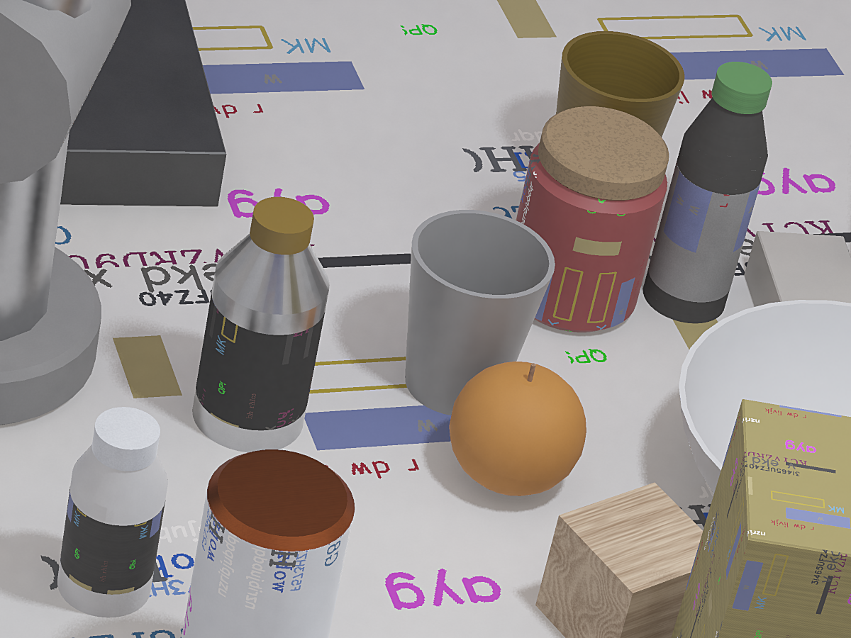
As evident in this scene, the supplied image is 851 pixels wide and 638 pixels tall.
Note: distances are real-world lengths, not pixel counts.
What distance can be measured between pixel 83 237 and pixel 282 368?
0.199m

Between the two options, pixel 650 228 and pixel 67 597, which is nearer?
pixel 67 597

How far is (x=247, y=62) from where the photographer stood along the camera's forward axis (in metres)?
1.925

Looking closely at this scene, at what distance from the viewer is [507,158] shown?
189.2 centimetres

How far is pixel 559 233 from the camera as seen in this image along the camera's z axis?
1729 millimetres

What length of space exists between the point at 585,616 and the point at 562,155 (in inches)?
10.88

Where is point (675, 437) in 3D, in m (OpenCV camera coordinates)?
(0.131, 0.062, 1.715)

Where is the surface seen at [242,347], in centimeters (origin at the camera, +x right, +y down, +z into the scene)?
(-9.0, 1.4, 160.7)

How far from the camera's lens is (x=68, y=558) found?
152.5 centimetres

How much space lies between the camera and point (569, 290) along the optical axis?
5.732 feet

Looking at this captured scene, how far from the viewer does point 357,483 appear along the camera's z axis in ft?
5.386

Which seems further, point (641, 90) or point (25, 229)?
point (641, 90)

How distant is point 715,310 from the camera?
1797mm

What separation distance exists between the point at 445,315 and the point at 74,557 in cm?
24.5

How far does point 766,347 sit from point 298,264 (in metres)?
0.274

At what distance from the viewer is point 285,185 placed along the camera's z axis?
1833 millimetres
